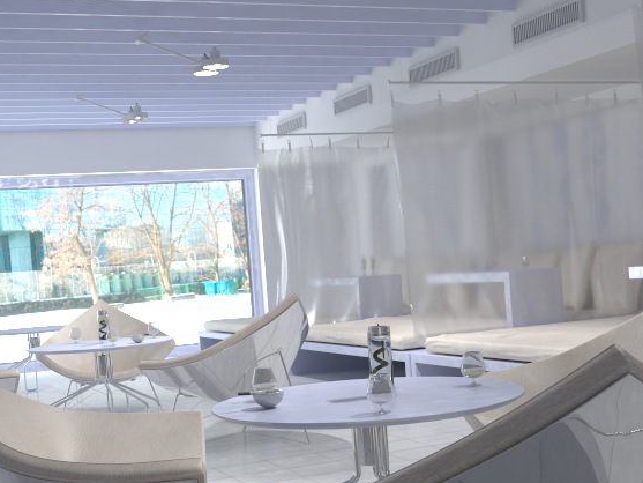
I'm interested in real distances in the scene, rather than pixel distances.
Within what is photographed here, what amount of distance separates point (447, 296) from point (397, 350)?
477 mm

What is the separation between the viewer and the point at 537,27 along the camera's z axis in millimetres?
6639

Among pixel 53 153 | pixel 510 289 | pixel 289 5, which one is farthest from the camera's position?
pixel 53 153

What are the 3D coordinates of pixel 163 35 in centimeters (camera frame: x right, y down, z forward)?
(-107, -139, 696)

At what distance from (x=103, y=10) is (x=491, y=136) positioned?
2.53 metres

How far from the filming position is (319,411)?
2.49 meters

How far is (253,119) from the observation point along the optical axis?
431 inches

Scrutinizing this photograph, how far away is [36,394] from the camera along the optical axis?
8229mm

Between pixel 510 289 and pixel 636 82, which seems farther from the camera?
pixel 636 82

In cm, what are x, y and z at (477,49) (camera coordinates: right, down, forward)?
(109, -135, 731)

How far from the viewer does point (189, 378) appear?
5.05 metres

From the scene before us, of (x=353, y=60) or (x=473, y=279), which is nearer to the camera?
(x=473, y=279)

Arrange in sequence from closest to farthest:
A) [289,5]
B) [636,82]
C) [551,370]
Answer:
[551,370] → [289,5] → [636,82]

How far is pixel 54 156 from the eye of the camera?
34.3ft

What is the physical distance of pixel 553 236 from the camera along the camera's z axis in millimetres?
6830

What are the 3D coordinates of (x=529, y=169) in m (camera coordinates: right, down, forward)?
(1.36, -0.47, 6.76)

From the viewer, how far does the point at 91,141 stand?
10.6m

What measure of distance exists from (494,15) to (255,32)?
1.64 m

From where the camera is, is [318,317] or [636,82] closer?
[636,82]

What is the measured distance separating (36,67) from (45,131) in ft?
9.45

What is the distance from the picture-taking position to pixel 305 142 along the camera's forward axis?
1012 centimetres

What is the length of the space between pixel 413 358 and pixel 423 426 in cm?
97

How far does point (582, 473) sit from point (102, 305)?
5.95 meters
